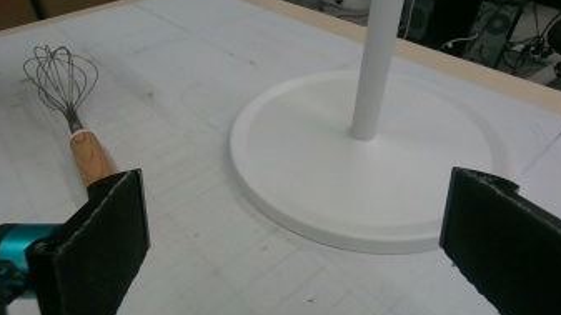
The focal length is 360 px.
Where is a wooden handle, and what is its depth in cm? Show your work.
Pixel: (94, 162)
Opposite edges: (76, 161), (101, 149)
Apparent size = √((101 - 76)² + (161 - 149)²) = 28 px
True size ≈ 1.9 cm
Depth = focal length × true size / apparent size = 360 × 1.9 / 28 = 24.4 cm
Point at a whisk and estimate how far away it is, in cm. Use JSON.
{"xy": [64, 74], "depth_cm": 41.2}
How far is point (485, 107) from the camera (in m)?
0.32
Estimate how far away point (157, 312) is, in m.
0.19
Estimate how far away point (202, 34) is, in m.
0.48
